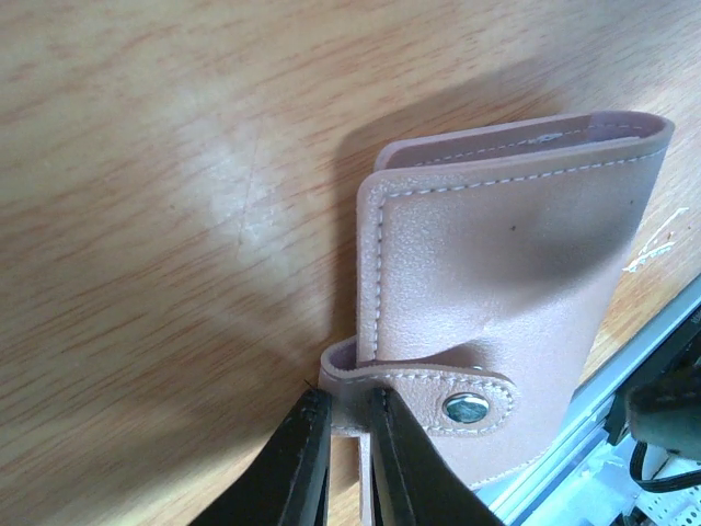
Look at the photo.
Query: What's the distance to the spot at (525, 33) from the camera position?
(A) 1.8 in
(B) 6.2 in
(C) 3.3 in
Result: C
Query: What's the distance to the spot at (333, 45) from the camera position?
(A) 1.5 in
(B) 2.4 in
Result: B
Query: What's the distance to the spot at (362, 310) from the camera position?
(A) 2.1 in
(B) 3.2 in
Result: B
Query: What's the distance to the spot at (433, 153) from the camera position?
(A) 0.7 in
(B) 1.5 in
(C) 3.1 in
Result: C
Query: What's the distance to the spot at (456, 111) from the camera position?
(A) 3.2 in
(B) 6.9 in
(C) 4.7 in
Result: A
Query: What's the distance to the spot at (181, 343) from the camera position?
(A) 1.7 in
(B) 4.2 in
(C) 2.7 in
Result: C
